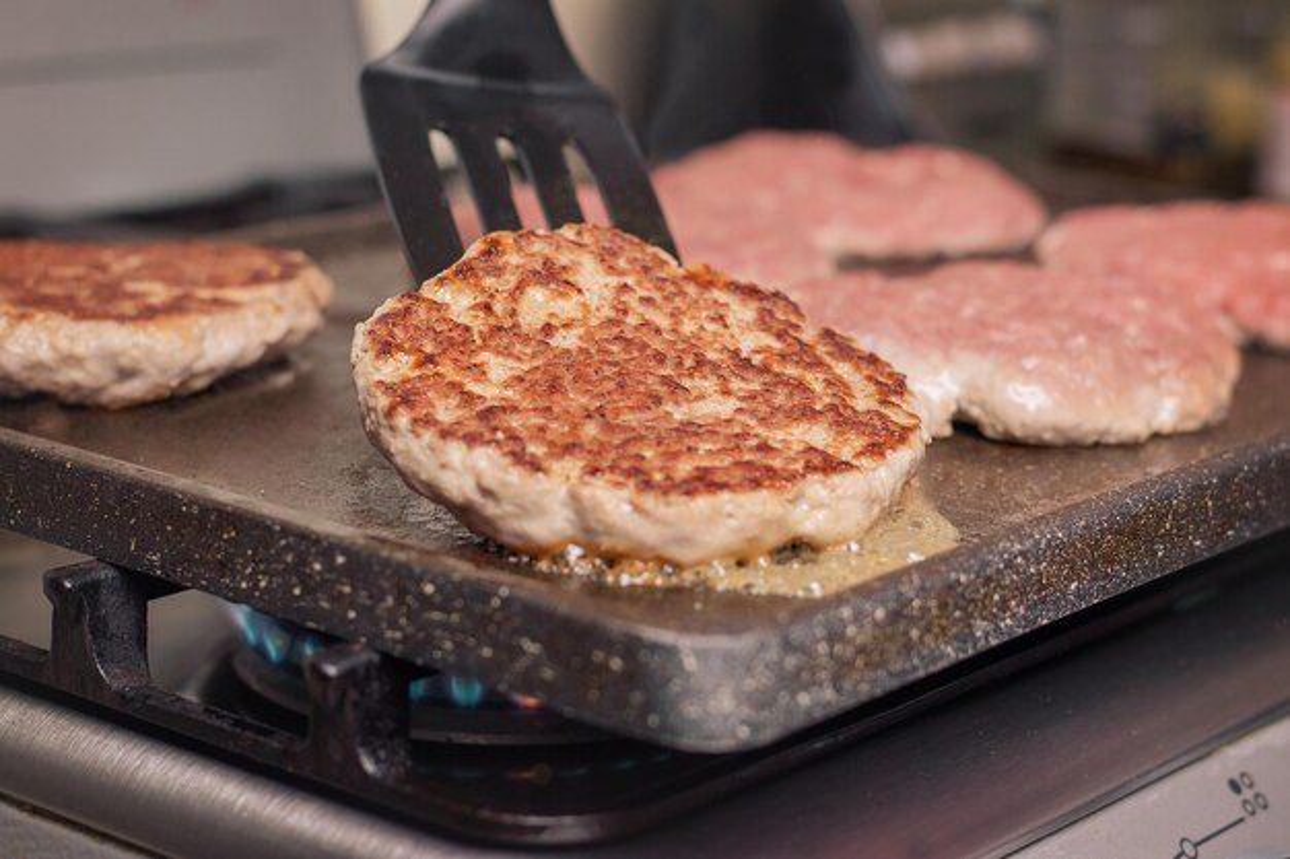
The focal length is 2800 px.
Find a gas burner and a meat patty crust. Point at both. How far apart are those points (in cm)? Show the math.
Gas burner: pixel (427, 693), depth ≈ 55.1 cm
Meat patty crust: pixel (629, 402), depth ≈ 51.2 cm
Difference in the image plane ≈ 6.9 cm
Depth difference = 55.1 − 51.2 = 3.9 cm
Straight-line distance = √(difference in the image plane² + depth difference²) = √(6.9² + 3.9²) = 7.9 cm
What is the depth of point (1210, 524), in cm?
55.2
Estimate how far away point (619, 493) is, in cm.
47.7
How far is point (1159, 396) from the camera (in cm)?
60.8
